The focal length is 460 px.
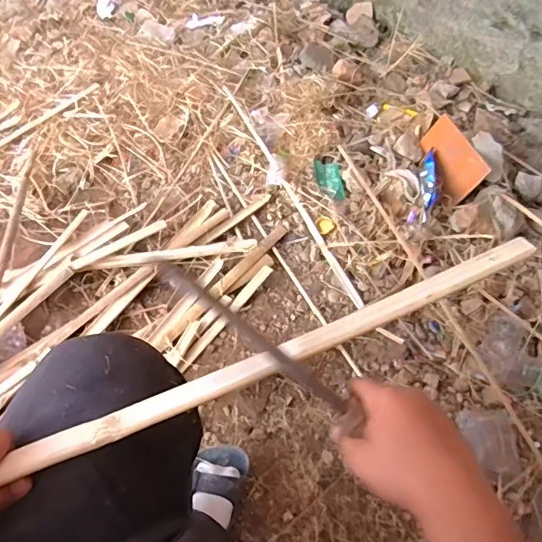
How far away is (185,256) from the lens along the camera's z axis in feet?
3.222

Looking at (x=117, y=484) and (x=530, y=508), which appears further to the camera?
(x=530, y=508)

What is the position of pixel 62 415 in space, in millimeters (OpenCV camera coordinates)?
(-177, 123, 390)

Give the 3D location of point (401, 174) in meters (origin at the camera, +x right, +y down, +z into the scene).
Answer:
(0.297, -0.220, 1.042)

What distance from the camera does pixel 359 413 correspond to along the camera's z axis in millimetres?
382

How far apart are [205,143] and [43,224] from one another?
42.7 centimetres

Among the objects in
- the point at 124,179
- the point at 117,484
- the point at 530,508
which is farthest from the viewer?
the point at 124,179

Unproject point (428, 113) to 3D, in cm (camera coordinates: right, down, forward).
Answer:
(41.0, -40.8, 119.1)

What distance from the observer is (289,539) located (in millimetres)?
719

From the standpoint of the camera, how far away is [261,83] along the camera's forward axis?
124.1 centimetres

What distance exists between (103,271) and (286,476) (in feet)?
1.792

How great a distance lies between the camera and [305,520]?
734mm

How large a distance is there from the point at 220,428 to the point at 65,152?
767mm

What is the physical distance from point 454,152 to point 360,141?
216mm

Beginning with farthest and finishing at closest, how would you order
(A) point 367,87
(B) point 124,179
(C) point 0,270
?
(A) point 367,87
(B) point 124,179
(C) point 0,270

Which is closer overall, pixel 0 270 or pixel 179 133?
pixel 0 270

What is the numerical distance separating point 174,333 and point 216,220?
0.281 m

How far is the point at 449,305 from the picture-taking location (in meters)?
0.927

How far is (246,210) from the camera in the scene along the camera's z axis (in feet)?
3.479

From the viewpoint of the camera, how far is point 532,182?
1.044 meters

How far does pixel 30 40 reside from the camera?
141.2 centimetres

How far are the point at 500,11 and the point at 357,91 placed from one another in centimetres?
40.9

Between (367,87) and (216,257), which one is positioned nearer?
(216,257)
